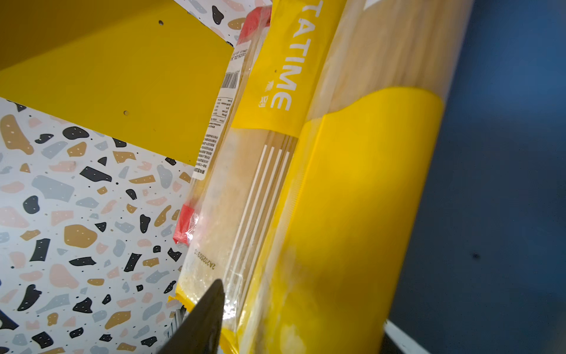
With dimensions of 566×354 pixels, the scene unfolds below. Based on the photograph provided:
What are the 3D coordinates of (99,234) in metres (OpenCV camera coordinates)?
(-0.460, 0.142, 0.510)

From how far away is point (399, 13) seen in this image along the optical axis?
83mm

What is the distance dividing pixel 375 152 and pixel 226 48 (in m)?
0.342

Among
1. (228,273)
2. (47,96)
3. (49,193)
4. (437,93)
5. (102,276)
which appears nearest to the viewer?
(437,93)

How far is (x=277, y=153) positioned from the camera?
0.135 meters

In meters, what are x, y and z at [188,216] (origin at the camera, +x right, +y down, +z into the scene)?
(-0.093, 0.040, 0.204)

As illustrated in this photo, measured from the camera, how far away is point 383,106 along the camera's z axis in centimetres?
7.1

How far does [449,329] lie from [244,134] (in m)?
0.148

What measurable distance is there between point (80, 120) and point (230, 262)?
0.907 ft

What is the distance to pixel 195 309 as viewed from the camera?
7.3 cm

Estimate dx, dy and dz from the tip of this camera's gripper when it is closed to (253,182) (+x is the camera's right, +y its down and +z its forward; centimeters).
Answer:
(-1.6, -4.6, 4.3)

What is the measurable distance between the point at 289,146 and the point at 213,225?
3.17 inches

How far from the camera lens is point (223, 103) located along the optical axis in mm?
227

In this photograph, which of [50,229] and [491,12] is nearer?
[491,12]

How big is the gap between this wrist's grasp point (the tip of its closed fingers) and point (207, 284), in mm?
70

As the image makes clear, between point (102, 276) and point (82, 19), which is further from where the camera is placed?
point (102, 276)

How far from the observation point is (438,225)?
0.074 meters

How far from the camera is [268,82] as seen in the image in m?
0.154

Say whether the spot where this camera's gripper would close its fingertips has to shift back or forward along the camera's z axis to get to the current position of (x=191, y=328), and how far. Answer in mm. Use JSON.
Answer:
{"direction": "back", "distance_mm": 29}

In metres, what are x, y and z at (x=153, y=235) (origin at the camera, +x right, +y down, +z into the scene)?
(-0.361, 0.163, 0.572)

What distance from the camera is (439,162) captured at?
0.261 feet

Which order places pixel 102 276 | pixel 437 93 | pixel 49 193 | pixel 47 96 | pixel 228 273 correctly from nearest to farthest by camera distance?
pixel 437 93, pixel 228 273, pixel 47 96, pixel 49 193, pixel 102 276

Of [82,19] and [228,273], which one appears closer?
[228,273]

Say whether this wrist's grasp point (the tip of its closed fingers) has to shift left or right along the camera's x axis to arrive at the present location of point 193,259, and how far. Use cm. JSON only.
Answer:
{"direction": "left", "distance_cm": 6.6}

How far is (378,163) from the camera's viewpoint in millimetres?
66

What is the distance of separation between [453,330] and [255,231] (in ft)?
0.323

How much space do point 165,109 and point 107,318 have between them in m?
0.612
